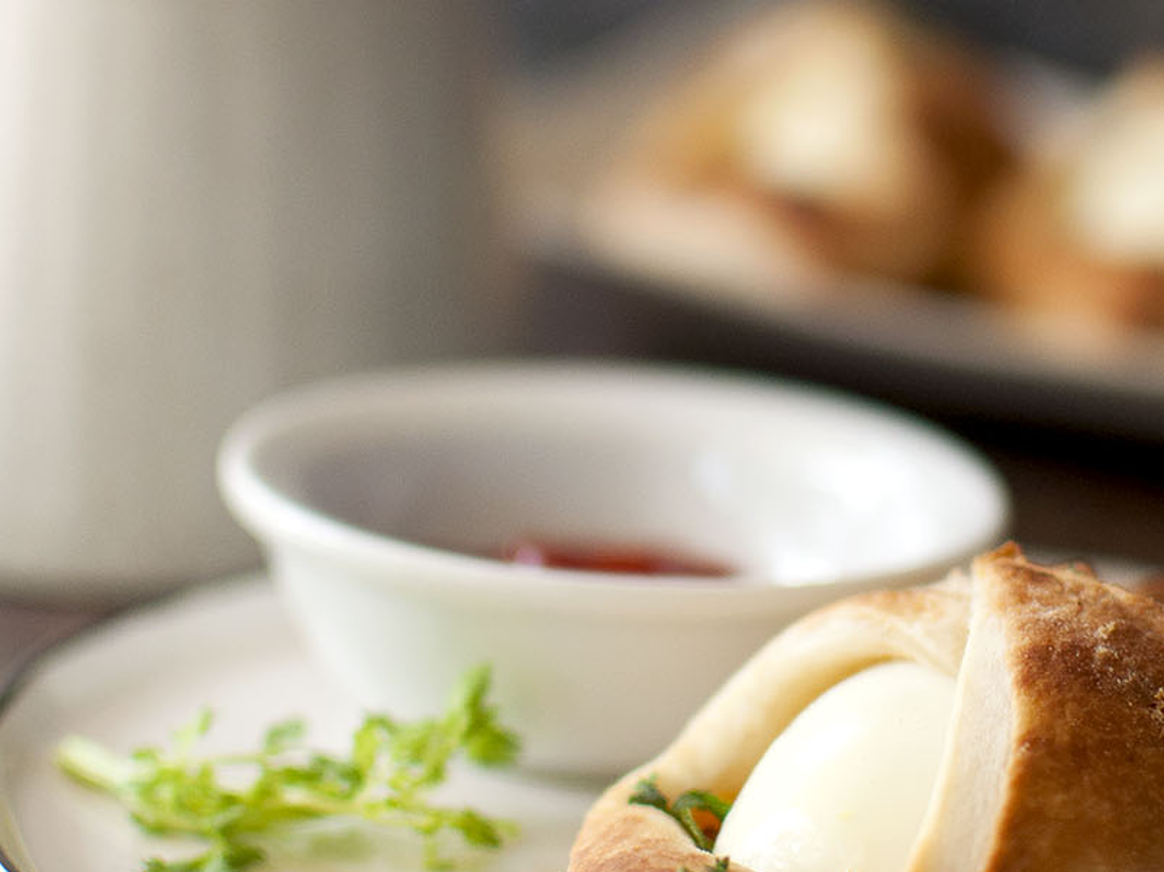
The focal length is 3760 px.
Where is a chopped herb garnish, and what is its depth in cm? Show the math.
Position in the image: (297, 787)
Edges: (77, 781), (512, 761)
Span in the image = sqrt((512 - 77)^2 + (781 - 761)^2) = 435 px
Actual span: about 5.5 cm
Distance from the camera = focal length * actual span / span in the image = 3760 * 5.5 / 435 = 47.5 cm
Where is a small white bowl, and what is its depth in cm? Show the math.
Position in the image: (587, 472)
Edges: (265, 543), (1005, 512)
Span in the image = sqrt((1005 - 265)^2 + (543 - 512)^2) = 741 px
Actual span: about 10.8 cm
Distance from the camera = focal length * actual span / span in the image = 3760 * 10.8 / 741 = 54.8 cm
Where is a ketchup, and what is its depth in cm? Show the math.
Position in the image: (603, 556)
Edges: (490, 551), (734, 567)
Span in the image = sqrt((734 - 490)^2 + (567 - 551)^2) = 245 px
Actual span: about 3.5 cm
Distance from the camera = focal length * actual span / span in the image = 3760 * 3.5 / 245 = 53.7 cm
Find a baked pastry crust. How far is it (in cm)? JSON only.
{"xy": [1012, 855], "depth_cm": 42.4}
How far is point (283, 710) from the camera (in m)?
0.53
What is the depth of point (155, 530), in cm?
59.1
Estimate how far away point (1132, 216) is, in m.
0.81
